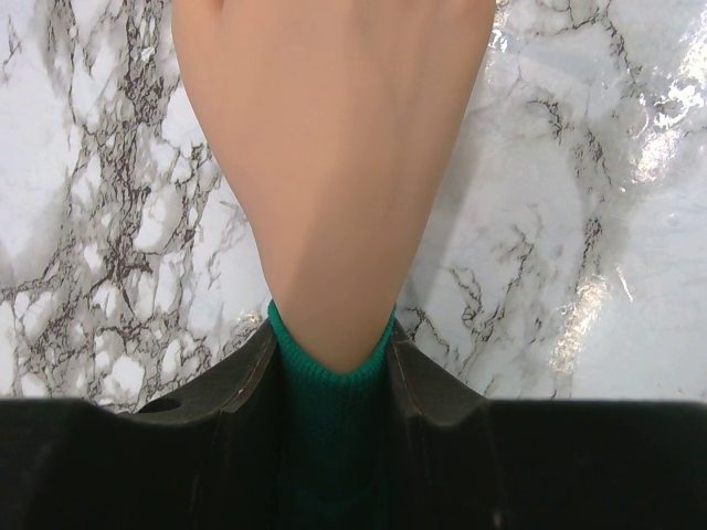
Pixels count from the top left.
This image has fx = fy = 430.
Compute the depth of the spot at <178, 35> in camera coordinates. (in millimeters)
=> 115 millimeters
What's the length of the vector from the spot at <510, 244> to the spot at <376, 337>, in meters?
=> 0.095 meters
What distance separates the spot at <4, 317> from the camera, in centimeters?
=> 25.9 centimeters
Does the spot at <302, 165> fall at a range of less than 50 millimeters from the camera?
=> no
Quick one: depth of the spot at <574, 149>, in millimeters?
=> 175 millimeters
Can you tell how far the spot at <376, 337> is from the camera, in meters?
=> 0.118 meters
